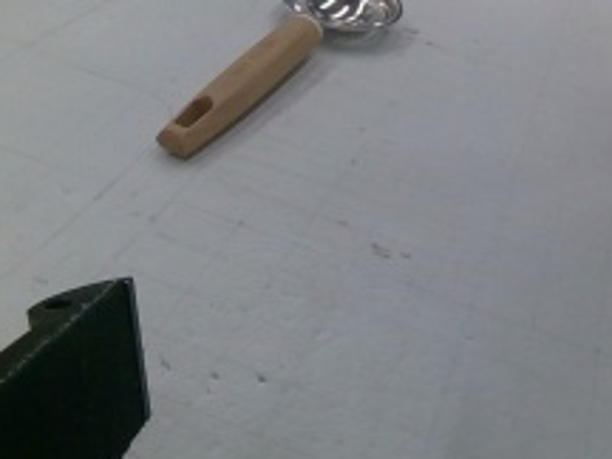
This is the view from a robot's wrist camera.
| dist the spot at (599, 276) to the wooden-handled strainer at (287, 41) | 192 mm |
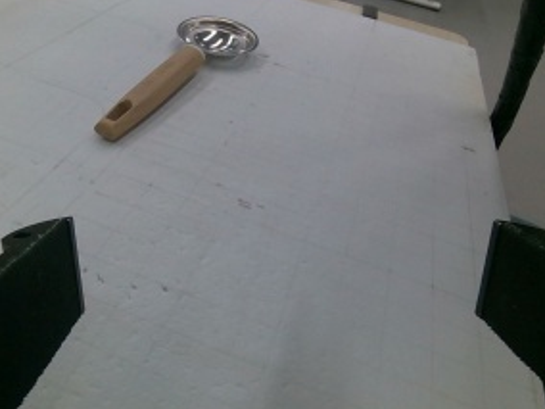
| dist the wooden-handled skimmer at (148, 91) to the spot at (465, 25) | 2585 mm |
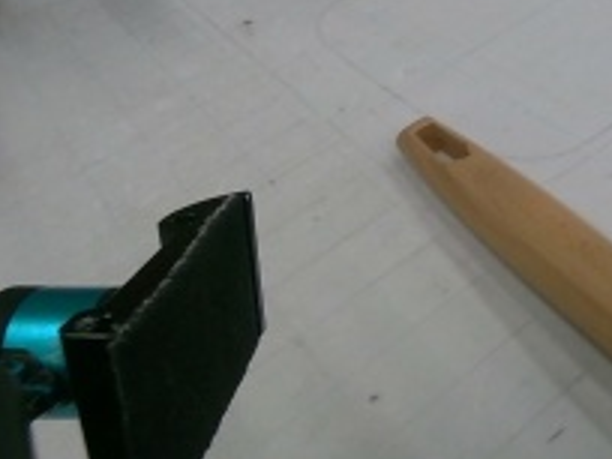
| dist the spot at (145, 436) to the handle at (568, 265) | 112 mm |
